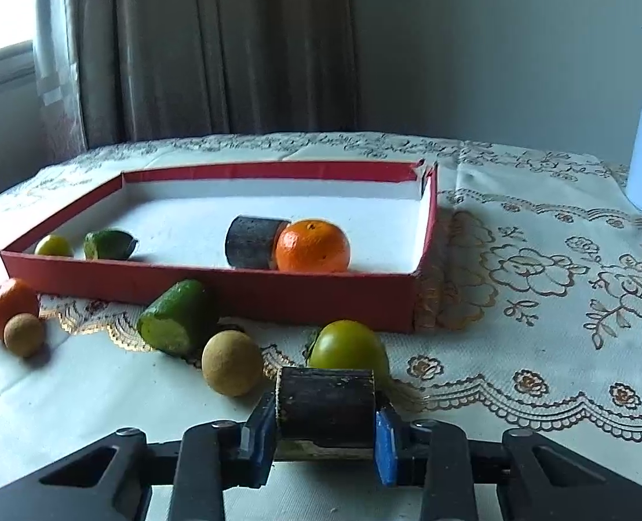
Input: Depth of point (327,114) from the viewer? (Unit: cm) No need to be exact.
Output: 130 centimeters.
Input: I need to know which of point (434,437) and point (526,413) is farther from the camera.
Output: Point (526,413).
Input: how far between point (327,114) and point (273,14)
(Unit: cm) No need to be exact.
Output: 36 centimeters.
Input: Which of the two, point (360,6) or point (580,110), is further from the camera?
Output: Point (360,6).
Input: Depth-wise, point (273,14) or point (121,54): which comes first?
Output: Point (121,54).
